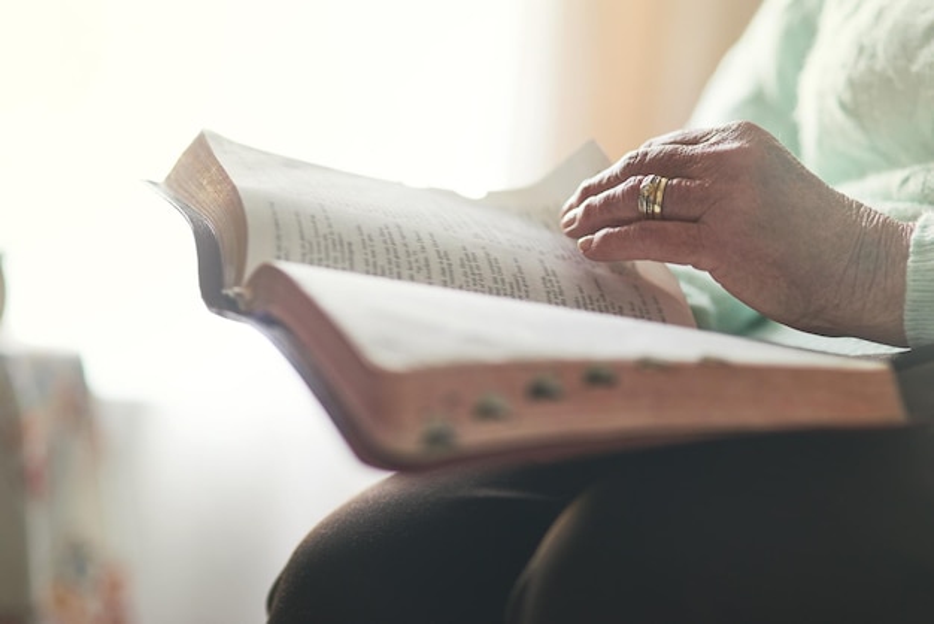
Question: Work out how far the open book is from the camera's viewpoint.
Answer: 51.3 cm

